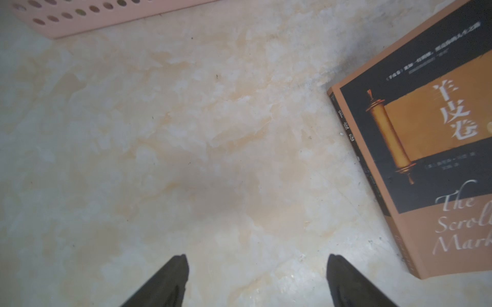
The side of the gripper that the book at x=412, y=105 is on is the right.
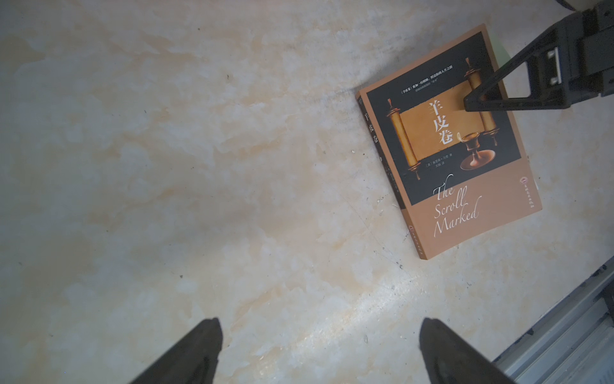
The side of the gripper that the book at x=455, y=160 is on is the right.
